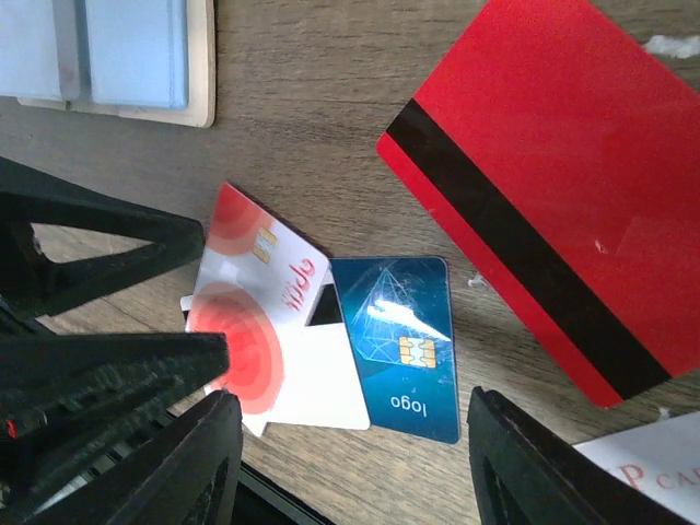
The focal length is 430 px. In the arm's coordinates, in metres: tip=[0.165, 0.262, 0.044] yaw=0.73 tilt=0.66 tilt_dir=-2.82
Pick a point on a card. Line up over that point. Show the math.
Card: at (395, 298)
Spot straight below the gripper: (421, 366)
Offset right in the image: about -0.008 m
Offset up in the image: about 0.019 m
Image right, in the arm's axes = (cos(yaw), sin(yaw)) = (cos(0.73), sin(0.73)) = (0.745, 0.667)
Image up, in the arm's axes = (-sin(yaw), cos(yaw)) = (-0.667, 0.745)
Move = offset right * image right + offset up * image up = -0.008 * (0.745, 0.667) + 0.019 * (-0.667, 0.745) = (-0.019, 0.009) m
New position = tip + move = (0.165, 0.262) + (-0.019, 0.009) = (0.146, 0.271) m
Length of the move = sqrt((-0.019)^2 + 0.009^2) = 0.021 m
Already lined up (within 0.02 m)? 0.021 >= 0.02, so no
